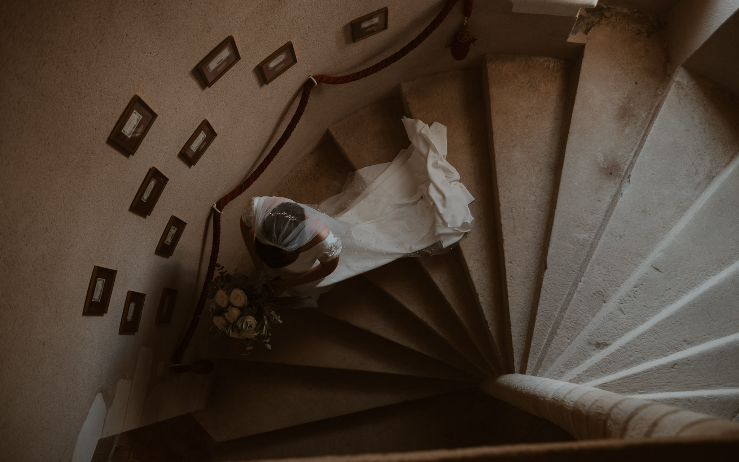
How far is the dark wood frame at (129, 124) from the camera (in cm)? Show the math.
Edge pixels: (145, 103), (119, 145)
Actual span ≈ 19.8 cm
Span in pixels = √((145 - 119)² + (145 - 103)²) = 49 px
Focal length ≈ 430 px
Depth = focal length × actual span / span in pixels = 430 × 19.8 / 49 = 173.8 cm
